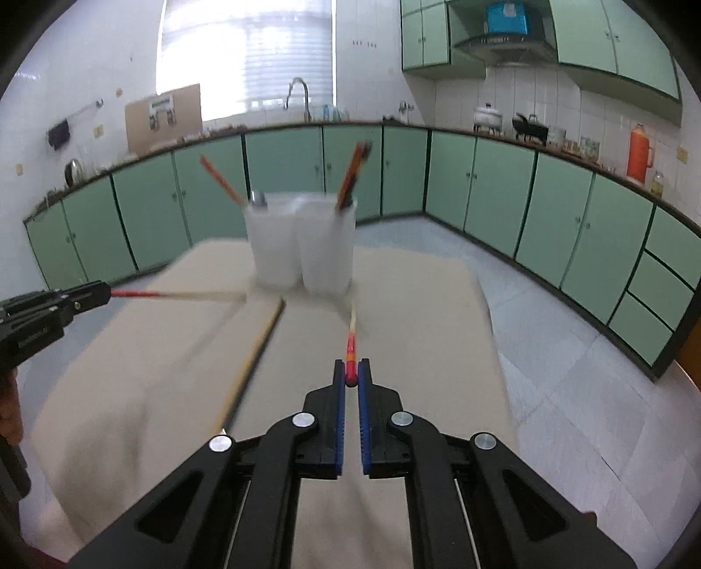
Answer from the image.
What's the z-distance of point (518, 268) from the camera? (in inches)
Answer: The depth is 56.8 inches.
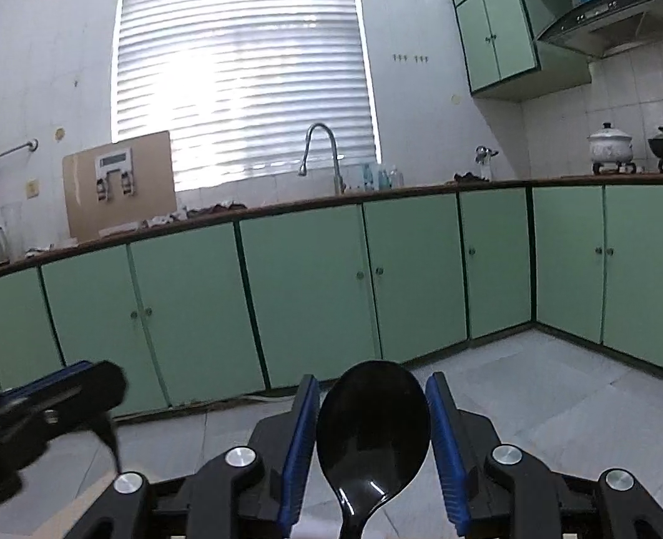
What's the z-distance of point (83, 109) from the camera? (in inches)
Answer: The depth is 64.3 inches.
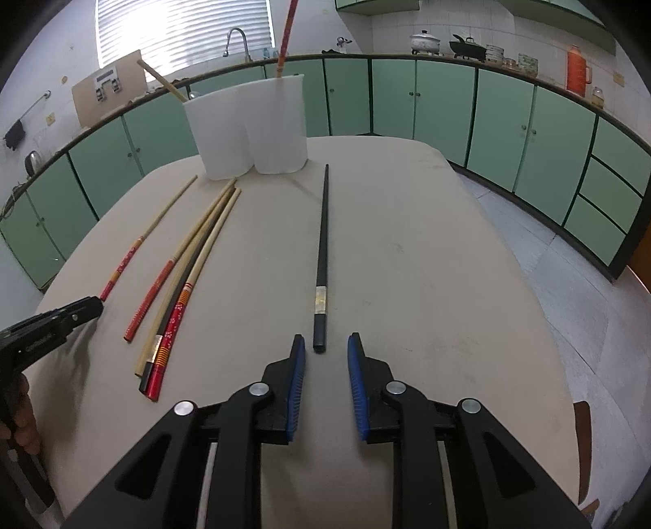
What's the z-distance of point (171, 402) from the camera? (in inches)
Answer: The depth is 4.3 inches.
